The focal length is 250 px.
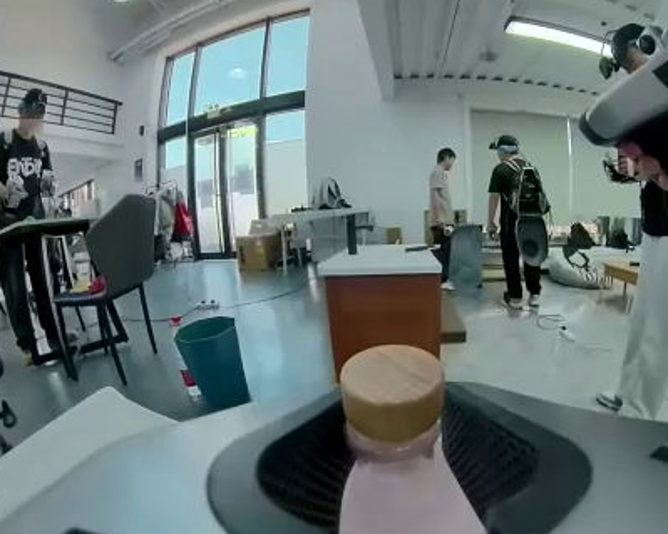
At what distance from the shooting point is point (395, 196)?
3347 mm

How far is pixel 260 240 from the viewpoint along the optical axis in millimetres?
3486

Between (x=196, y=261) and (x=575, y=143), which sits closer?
(x=575, y=143)

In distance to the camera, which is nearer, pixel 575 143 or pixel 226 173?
pixel 575 143

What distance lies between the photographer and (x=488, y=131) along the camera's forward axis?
9.388 ft

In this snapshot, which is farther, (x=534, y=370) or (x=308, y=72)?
(x=308, y=72)

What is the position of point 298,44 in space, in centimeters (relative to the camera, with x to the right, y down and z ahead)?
(-81.8, -371.6, 353.3)

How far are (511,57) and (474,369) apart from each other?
11.281 ft

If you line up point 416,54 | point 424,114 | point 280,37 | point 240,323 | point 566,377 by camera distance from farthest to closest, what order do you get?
point 280,37, point 424,114, point 416,54, point 240,323, point 566,377

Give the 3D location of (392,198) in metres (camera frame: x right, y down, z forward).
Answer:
(0.786, -0.963, 3.365)

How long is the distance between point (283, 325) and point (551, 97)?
176.76 inches

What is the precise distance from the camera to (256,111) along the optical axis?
3.915 metres

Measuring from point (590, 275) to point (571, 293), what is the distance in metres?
0.487

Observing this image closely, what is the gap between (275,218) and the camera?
315.7 cm

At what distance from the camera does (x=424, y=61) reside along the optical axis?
2.413 m

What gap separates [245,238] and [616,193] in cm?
590.5

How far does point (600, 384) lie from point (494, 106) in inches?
141.38

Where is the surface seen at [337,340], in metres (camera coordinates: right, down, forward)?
(0.006, 0.265, 0.905)

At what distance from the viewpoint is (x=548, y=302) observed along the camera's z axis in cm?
196.4

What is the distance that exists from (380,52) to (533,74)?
2164 mm

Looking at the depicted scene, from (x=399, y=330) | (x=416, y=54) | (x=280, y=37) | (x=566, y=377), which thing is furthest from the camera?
(x=280, y=37)

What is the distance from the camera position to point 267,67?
3765 millimetres

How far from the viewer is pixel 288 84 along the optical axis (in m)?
3.724
